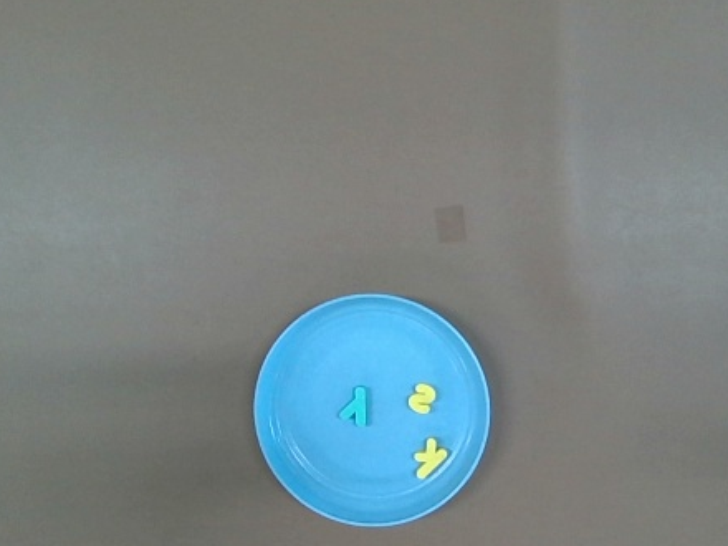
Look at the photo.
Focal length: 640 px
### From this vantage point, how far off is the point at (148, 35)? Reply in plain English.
About 57 cm from the camera.

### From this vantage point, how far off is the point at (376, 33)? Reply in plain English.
About 55 cm from the camera.

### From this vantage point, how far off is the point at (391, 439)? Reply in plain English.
About 55 cm from the camera.

